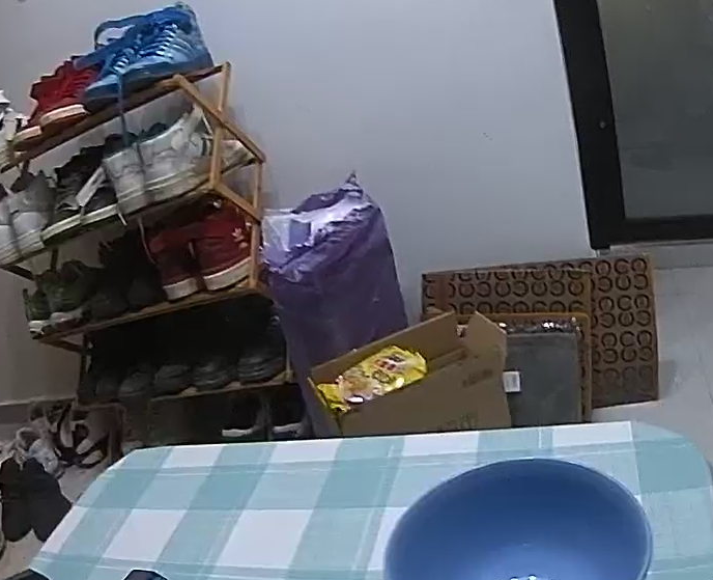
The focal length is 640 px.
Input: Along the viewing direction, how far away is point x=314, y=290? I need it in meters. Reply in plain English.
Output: Maybe 1.11 meters.
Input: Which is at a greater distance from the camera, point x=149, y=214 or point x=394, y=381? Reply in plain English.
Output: Farther: point x=149, y=214
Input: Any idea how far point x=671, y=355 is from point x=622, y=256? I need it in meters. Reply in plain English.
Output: Roughly 0.36 meters in a straight line.
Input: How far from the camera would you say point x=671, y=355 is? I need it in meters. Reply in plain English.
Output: It's 1.41 meters away.
